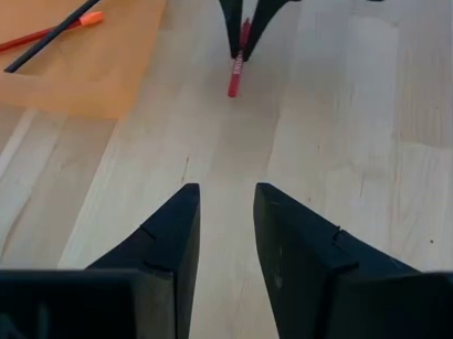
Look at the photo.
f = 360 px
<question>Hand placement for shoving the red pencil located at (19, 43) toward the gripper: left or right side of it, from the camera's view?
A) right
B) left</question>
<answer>B)</answer>
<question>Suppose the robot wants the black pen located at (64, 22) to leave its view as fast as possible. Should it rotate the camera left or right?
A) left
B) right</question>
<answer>B)</answer>
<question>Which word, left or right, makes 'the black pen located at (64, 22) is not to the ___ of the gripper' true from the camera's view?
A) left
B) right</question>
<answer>B)</answer>
